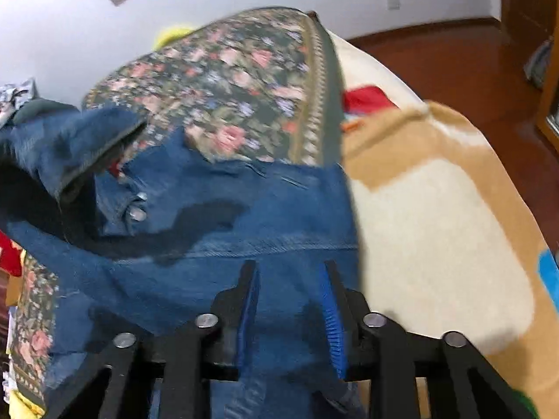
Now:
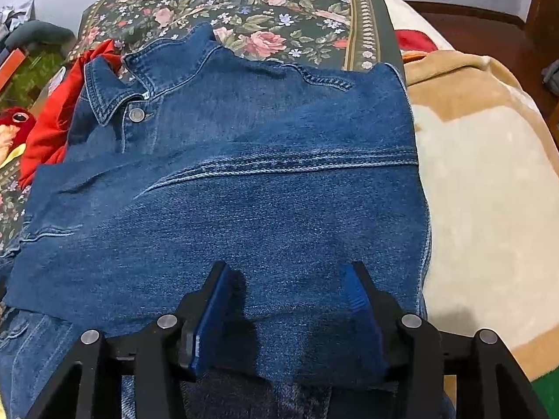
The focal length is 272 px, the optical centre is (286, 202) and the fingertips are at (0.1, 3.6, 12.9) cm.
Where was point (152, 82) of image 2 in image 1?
[145, 185]
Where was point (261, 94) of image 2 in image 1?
[227, 192]
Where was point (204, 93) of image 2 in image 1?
[184, 193]
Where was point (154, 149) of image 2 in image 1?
[155, 244]
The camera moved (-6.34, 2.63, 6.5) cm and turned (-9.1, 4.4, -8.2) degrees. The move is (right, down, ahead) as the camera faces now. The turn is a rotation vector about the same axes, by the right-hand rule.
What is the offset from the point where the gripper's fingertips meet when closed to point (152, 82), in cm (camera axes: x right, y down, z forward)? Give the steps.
Match in image 1: (145, 185)
Lens distortion: too large to triangulate
Depth ≈ 24.8 cm
Right of the camera ≈ -14.5 cm
Down from the camera ≈ -13.1 cm
Offset = (right, down, depth) - fingertips = (-14.5, -13.1, 24.8) - (0.1, 3.6, 12.9) = (-14.6, -16.7, 11.9) cm
Between the fingers? no
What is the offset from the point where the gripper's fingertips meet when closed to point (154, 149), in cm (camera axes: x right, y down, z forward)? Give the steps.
Match in image 1: (155, 244)
Lens distortion: too large to triangulate
Depth ≈ 22.2 cm
Right of the camera ≈ -11.9 cm
Down from the camera ≈ -4.8 cm
Offset = (right, down, depth) - fingertips = (-11.9, -4.8, 22.2) - (0.1, 3.6, 12.9) = (-12.0, -8.4, 9.3) cm
Between the fingers? no
